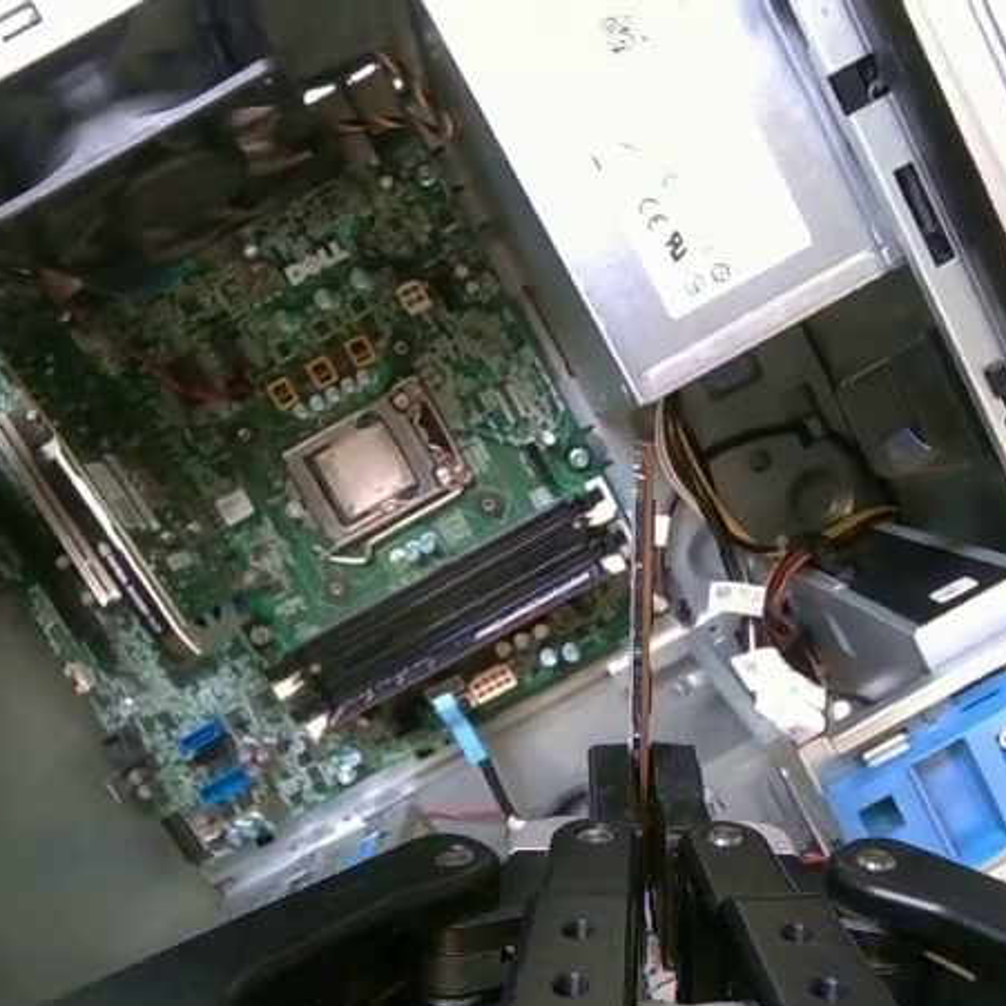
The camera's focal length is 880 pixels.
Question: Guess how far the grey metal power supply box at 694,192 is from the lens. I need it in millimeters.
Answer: It's 228 millimeters away.

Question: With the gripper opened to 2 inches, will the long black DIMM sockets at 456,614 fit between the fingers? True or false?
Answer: True

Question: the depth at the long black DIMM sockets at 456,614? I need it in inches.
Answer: The long black DIMM sockets at 456,614 sits about 14.8 inches away.

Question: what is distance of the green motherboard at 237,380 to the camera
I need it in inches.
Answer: That's 14.3 inches.

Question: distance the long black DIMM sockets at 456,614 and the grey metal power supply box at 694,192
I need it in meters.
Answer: Close to 0.208 meters.

